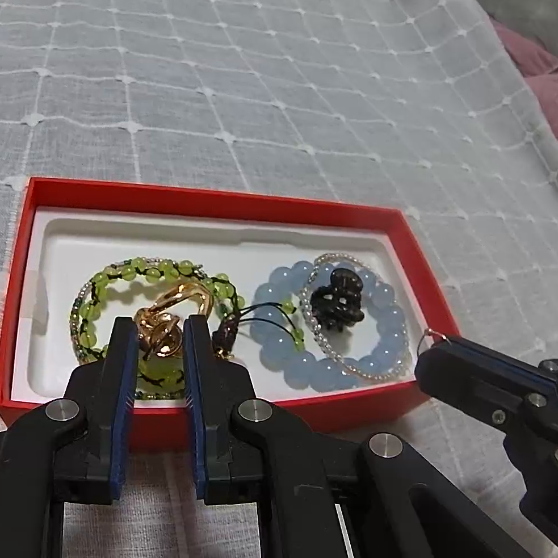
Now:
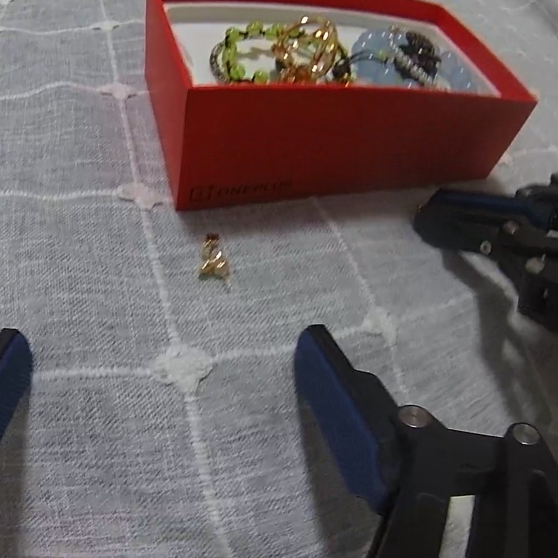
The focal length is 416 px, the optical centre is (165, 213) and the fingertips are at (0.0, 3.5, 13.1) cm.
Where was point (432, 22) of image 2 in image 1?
[381, 232]
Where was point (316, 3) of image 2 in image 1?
[235, 216]
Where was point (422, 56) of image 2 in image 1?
[342, 305]
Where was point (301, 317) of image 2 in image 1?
out of view
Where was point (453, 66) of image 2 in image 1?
[387, 303]
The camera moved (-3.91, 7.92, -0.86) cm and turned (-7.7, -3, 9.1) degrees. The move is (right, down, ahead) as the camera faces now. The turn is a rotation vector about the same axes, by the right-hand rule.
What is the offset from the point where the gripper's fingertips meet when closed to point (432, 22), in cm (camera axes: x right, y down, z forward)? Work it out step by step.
Same point in image 1: (381, 232)
Lens distortion: too large to triangulate
Depth by eye ≈ 18.7 cm
Right of the camera ≈ 15.6 cm
Down from the camera ≈ -11.1 cm
Offset = (right, down, depth) - fingertips = (15.6, -11.1, 18.7) - (0.0, 3.5, 13.1) = (15.6, -14.6, 5.6) cm
If I closed now, would that point be between the fingertips? no
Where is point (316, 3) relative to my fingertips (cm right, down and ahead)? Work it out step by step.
Same point in image 1: (235, 216)
Lens distortion: too large to triangulate
Depth by eye ≈ 18.0 cm
Right of the camera ≈ 7.6 cm
Down from the camera ≈ -10.5 cm
Offset = (right, down, depth) - fingertips = (7.6, -10.5, 18.0) - (0.0, 3.5, 13.1) = (7.6, -14.0, 4.9) cm
If I closed now, would that point be between the fingertips? no
